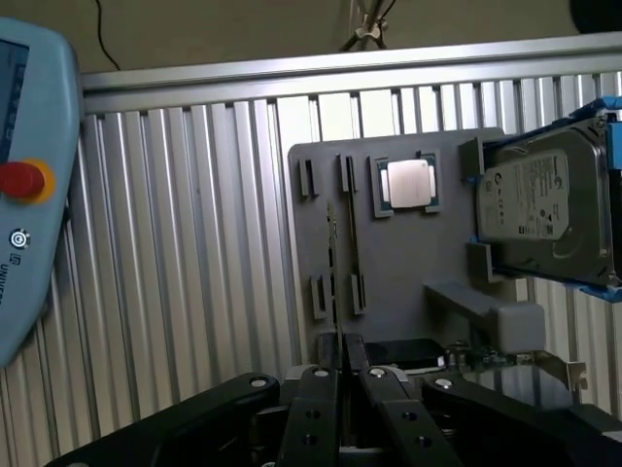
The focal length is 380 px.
Please report the distance between the lens and the spot at (384,195). (in centimetres) Answer: 34.8
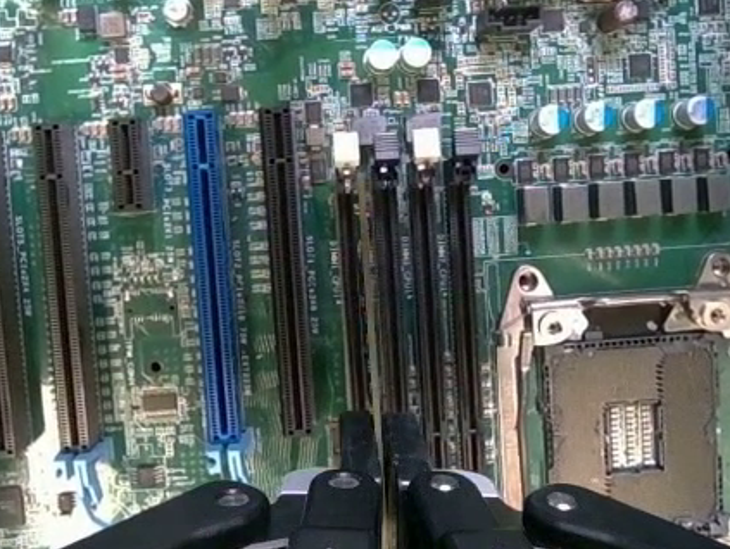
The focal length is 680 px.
Please report the distance between the lens and the spot at (240,144). (in centimetres) Answer: 19.0
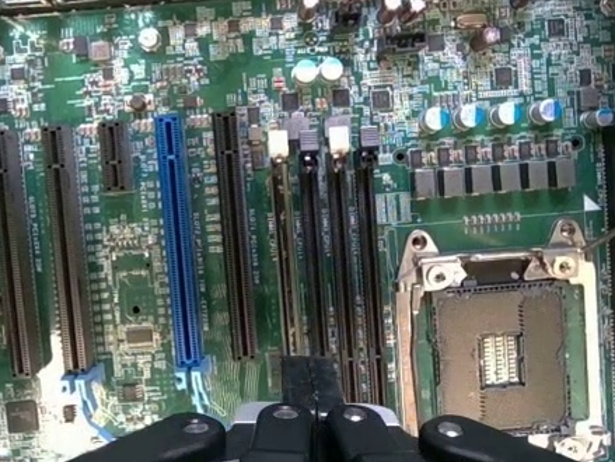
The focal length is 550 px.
Please report the distance between the lens and the spot at (280,161). (in centimetres) Answer: 19.9
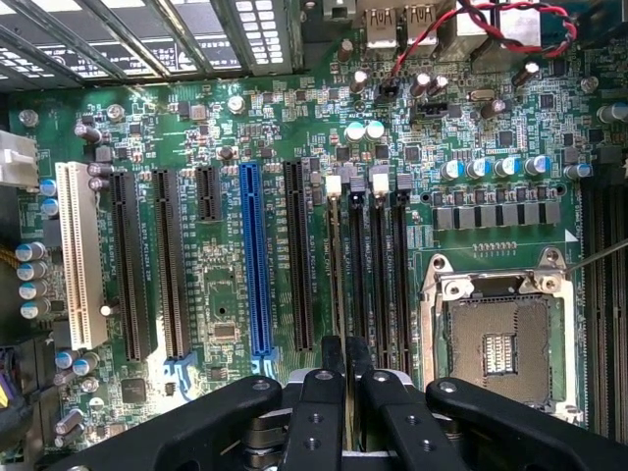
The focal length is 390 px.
Please report the distance between the lens and the spot at (133,104). (in centimetres) Answer: 18.7
